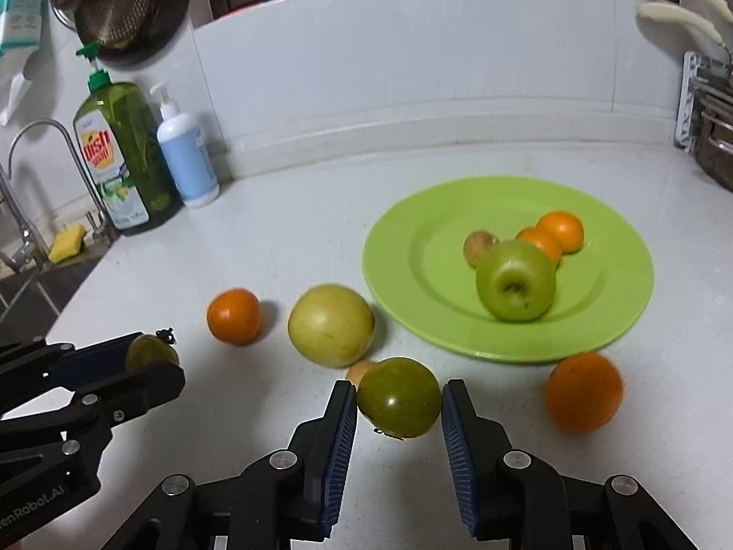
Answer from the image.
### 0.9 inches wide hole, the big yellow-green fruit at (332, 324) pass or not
Nope

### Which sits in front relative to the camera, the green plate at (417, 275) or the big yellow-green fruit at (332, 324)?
The big yellow-green fruit

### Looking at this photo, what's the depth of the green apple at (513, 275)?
Approximately 7.8 inches

